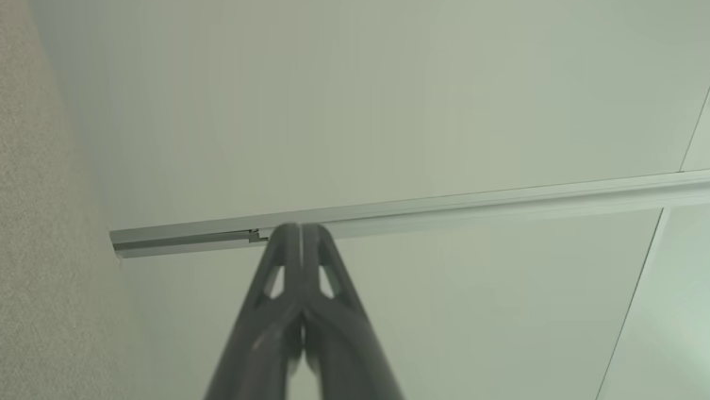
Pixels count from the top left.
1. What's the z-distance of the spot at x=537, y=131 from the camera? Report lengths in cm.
79.4 cm.
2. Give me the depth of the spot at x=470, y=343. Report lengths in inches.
40.3 in.
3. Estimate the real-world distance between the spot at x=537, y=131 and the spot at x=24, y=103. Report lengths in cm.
72.9 cm.
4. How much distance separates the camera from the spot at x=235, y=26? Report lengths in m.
0.625 m.
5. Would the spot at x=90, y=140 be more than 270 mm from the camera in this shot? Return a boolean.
True
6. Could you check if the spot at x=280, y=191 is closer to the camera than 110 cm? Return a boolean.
True
